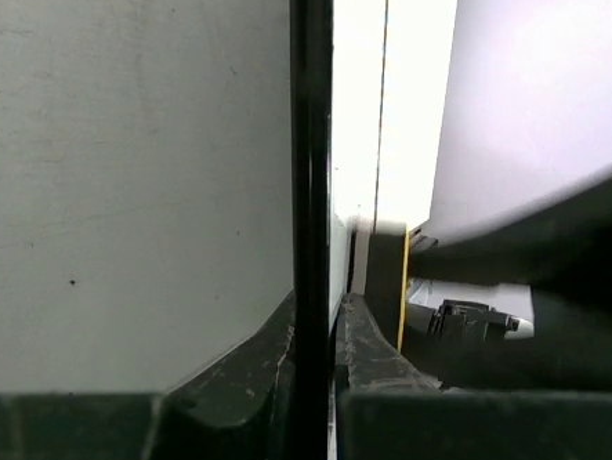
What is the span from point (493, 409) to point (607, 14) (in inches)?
32.61

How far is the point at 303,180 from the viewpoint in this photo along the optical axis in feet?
0.27

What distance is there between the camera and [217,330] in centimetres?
30.3

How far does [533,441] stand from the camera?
0.102 ft

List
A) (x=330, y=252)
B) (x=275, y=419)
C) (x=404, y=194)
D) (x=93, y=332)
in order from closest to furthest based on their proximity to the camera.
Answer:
(x=275, y=419)
(x=330, y=252)
(x=93, y=332)
(x=404, y=194)

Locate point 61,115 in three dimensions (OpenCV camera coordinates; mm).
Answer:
(-82, -38, 188)

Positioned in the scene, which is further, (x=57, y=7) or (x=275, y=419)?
(x=57, y=7)

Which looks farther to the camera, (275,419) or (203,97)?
(203,97)

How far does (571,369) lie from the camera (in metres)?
0.15

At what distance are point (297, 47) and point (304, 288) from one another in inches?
1.56

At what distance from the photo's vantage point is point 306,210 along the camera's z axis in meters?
0.09

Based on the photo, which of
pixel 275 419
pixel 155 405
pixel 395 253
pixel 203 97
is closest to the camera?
pixel 155 405

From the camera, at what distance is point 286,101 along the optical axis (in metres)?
0.33

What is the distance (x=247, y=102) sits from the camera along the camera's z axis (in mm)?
291

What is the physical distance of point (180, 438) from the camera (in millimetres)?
43

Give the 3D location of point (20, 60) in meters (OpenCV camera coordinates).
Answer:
(-0.086, -0.052, 0.171)

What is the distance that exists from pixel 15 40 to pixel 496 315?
0.48 meters

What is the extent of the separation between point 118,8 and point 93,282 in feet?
0.33

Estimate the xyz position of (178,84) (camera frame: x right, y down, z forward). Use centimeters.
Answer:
(-5.4, -6.2, 23.9)

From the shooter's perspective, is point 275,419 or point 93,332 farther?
point 93,332

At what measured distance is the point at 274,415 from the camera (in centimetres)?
7.2

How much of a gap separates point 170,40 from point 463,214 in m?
0.67

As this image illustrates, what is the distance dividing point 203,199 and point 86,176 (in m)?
0.07
